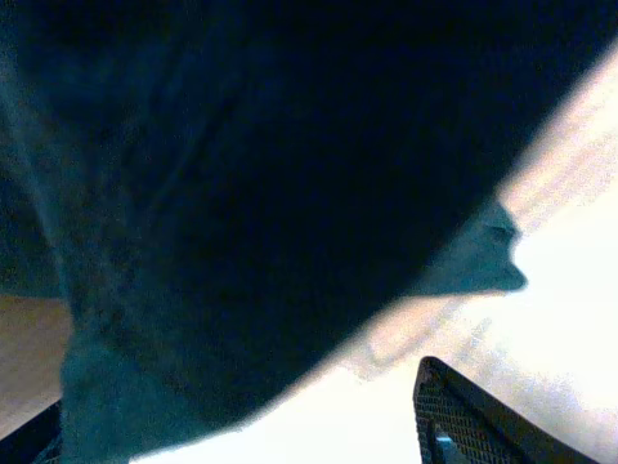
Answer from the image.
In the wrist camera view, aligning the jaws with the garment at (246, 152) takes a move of 1 centimetre left and 2 centimetres up.
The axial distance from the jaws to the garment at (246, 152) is 12 centimetres.
